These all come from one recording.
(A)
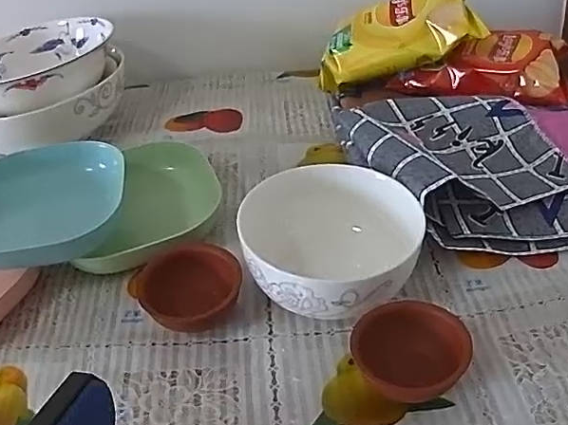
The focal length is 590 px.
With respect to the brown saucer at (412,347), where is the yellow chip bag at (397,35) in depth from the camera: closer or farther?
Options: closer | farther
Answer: farther
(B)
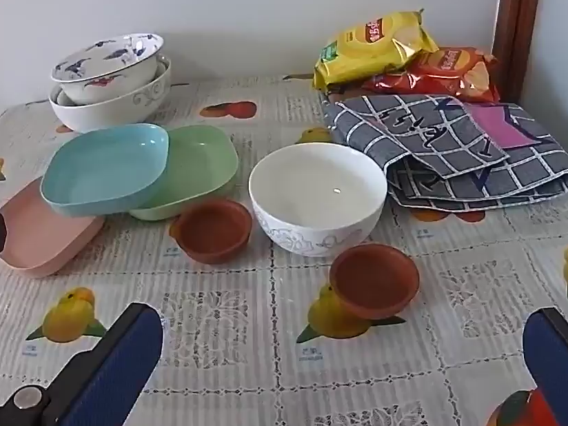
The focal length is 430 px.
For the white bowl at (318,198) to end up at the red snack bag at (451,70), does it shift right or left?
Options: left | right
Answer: right
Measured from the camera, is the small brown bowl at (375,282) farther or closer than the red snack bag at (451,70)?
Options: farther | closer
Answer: closer
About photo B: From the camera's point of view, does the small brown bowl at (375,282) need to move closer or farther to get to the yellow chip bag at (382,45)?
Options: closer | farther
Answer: farther
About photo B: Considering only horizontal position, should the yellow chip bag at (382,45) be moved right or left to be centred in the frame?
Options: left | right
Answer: left
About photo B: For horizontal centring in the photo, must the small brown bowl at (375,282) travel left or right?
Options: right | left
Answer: left
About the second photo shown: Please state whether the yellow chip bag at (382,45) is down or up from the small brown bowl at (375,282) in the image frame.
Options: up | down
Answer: up
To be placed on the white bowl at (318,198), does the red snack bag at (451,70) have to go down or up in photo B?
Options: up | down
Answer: down
